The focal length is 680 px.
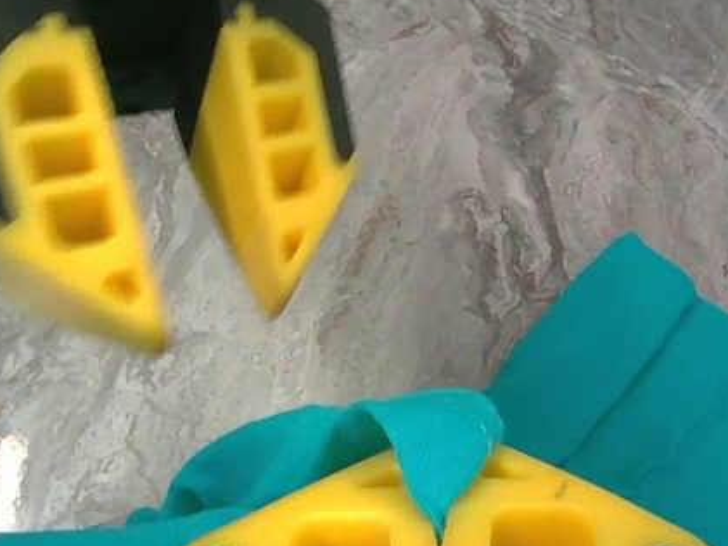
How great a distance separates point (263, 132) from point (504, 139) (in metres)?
0.37

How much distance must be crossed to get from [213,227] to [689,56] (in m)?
0.47

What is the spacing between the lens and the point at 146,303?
0.433 ft

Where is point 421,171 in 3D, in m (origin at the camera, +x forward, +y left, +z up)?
(0.461, -0.040, 0.070)

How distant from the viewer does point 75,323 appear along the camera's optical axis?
136 mm

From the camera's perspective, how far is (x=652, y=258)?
41.3 cm

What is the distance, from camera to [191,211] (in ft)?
1.37

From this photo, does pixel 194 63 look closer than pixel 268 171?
No

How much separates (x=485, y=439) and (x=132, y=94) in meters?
0.14

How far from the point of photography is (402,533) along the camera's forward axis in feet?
0.23

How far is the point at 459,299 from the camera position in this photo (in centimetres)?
40.2

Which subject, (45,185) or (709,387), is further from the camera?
(709,387)

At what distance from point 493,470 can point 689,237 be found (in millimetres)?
432

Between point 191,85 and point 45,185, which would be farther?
point 191,85

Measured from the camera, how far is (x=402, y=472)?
7.7cm

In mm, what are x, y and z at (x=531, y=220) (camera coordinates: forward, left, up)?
(446, -113, 36)

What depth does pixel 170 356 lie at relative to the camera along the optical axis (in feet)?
1.19

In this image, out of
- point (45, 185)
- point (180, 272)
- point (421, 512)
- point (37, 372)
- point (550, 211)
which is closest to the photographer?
point (421, 512)

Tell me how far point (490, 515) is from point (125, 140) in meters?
0.42

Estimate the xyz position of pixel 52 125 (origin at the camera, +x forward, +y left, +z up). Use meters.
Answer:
(0.126, 0.056, 0.027)

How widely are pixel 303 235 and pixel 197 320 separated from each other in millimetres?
241

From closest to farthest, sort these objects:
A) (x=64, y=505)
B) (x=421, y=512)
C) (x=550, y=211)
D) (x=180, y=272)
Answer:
1. (x=421, y=512)
2. (x=64, y=505)
3. (x=180, y=272)
4. (x=550, y=211)

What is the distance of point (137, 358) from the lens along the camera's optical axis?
359mm
